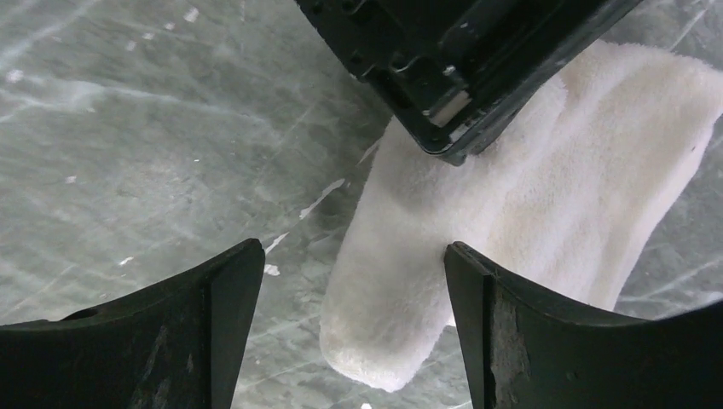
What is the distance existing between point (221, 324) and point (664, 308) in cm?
27.4

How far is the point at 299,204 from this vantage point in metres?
0.194

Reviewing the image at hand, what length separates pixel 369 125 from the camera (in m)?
0.187

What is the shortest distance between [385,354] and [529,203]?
10.2cm

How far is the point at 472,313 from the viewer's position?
0.110 meters

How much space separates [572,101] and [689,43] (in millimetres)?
84

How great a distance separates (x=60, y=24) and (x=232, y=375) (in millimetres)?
167

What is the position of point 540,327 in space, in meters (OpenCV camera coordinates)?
(0.031, 0.023, 0.066)

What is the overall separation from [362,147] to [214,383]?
12.4cm

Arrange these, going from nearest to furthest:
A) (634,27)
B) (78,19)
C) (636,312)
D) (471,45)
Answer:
(471,45), (78,19), (634,27), (636,312)

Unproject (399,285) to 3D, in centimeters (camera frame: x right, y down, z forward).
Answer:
(1.4, 3.6, 16.2)

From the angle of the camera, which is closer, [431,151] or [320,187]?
[431,151]

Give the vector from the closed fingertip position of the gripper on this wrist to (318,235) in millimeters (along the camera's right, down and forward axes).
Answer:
(-21, -1, 50)

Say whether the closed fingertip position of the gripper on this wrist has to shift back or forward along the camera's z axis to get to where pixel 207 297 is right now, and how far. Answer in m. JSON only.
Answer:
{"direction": "back", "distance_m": 0.051}

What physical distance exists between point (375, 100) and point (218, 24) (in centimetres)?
8.0

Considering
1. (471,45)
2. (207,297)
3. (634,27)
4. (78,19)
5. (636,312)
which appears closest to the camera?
(471,45)

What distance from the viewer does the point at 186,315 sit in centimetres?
8.7

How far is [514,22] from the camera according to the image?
73mm

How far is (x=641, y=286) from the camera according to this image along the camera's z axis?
233 millimetres

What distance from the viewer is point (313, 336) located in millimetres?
217

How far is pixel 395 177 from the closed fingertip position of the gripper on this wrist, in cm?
3.7

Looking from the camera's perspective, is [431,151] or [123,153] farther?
[123,153]

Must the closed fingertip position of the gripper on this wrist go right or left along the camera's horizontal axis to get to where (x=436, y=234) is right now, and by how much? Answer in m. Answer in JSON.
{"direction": "right", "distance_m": 0.035}

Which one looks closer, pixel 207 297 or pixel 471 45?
pixel 471 45

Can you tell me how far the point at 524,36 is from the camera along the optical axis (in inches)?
2.92

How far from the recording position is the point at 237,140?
0.181 metres

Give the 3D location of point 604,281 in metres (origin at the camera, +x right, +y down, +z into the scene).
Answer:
(0.133, 0.044, 0.206)
